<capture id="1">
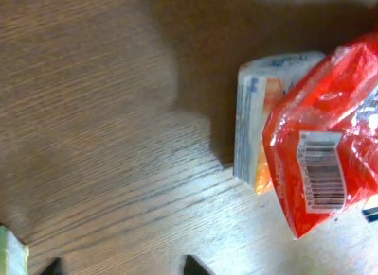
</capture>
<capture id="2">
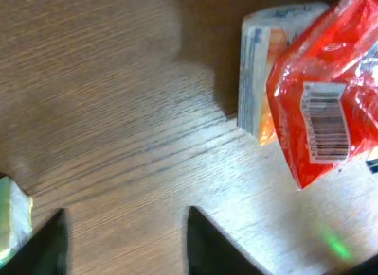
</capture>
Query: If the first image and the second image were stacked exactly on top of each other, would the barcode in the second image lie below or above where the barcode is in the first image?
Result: above
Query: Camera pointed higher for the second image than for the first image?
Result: no
